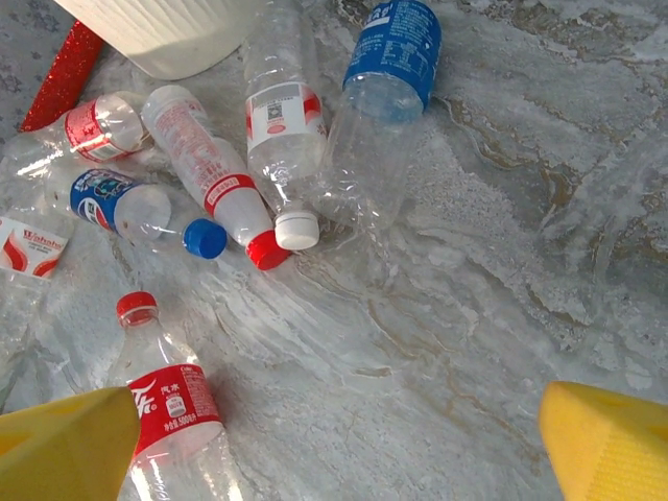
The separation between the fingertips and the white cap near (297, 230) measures 207 millimetres.
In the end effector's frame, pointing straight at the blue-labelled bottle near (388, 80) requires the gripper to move up.
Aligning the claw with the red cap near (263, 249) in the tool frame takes 55 millimetres left and 60 millimetres down.
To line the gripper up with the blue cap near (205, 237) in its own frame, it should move 102 millimetres left and 55 millimetres down.
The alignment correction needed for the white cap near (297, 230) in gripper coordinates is 27 millimetres left and 39 millimetres down.
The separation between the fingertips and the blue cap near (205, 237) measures 252 millimetres.
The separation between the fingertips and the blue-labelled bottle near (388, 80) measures 245 millimetres.
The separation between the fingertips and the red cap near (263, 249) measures 227 millimetres.
